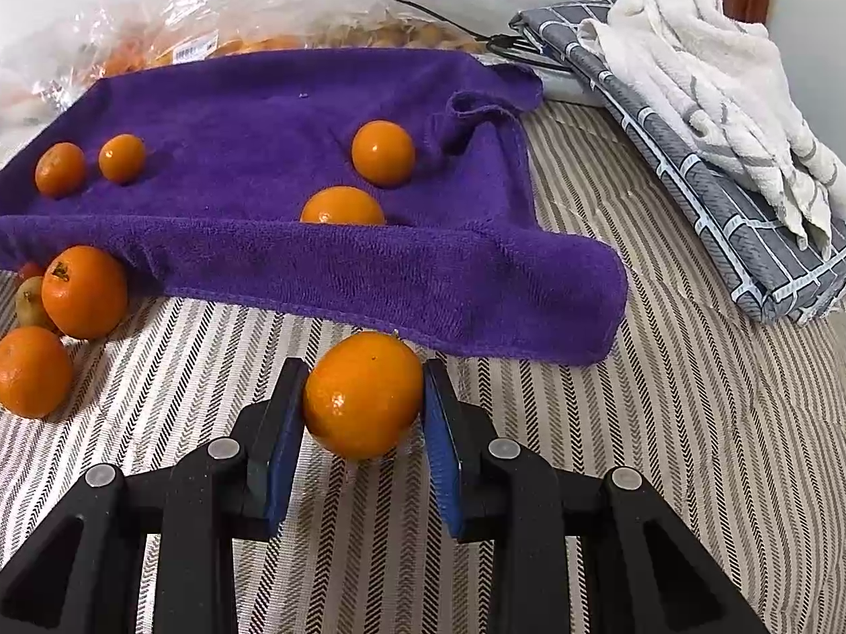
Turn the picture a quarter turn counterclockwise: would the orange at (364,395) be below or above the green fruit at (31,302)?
above
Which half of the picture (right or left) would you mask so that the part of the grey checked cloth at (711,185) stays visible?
left
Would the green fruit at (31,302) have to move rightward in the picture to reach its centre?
yes
